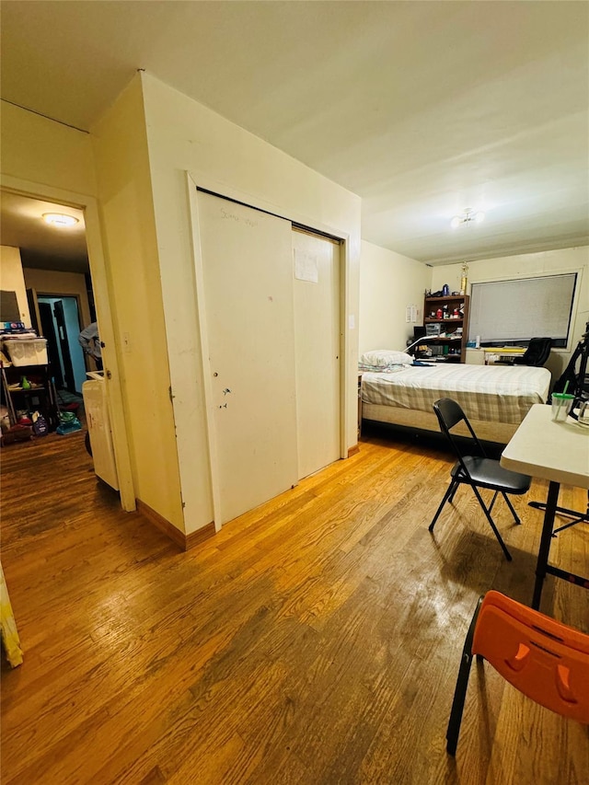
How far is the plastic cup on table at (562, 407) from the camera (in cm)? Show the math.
Edge pixels: (562, 393), (562, 422)
True size ≈ 15.0 cm
Size in the image = 422 − 393 = 29 px
Focal length ≈ 310 px
Distance from the camera = focal length × true size / size in the image = 310 × 15.0 / 29 = 160.3 cm
